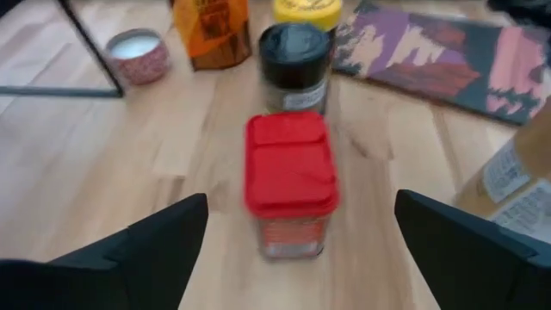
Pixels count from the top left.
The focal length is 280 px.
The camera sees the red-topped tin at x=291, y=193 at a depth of 13 cm.
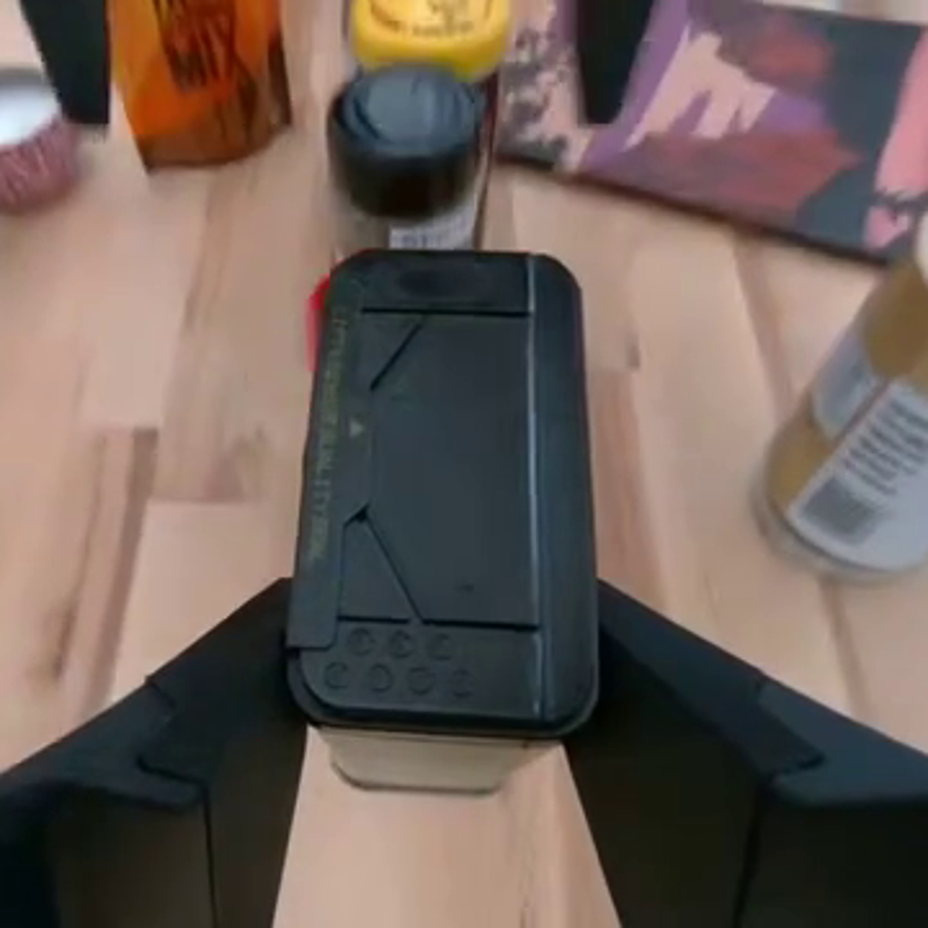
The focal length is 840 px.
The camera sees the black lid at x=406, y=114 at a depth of 23 cm.
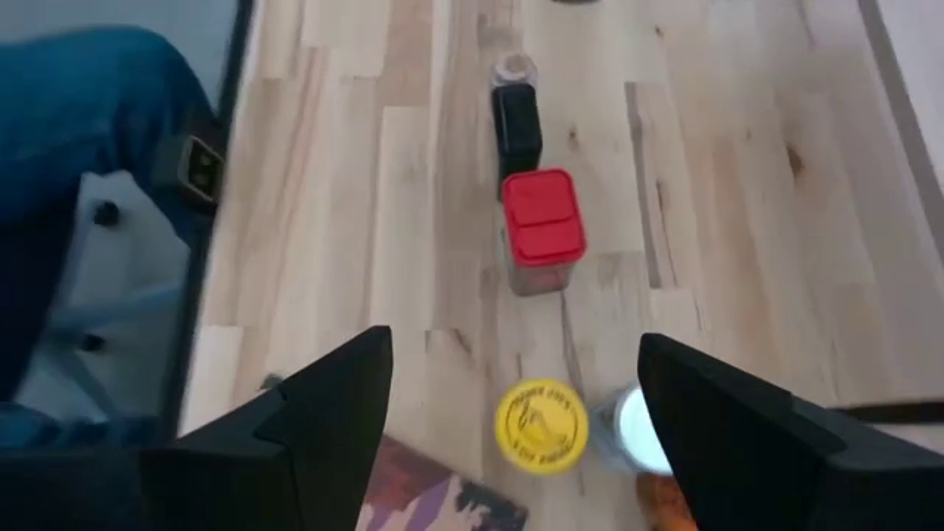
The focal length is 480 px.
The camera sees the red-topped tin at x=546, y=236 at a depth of 31 cm.
